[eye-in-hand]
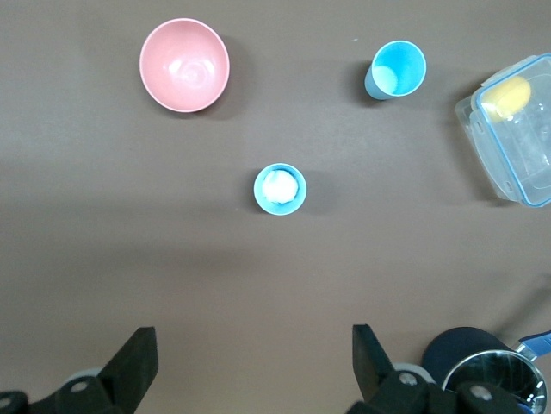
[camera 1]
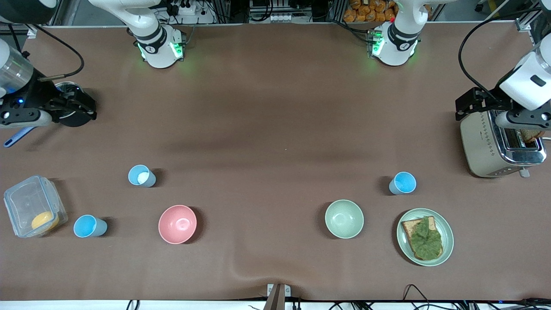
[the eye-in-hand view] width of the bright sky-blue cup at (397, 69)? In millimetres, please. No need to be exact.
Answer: ~81 mm
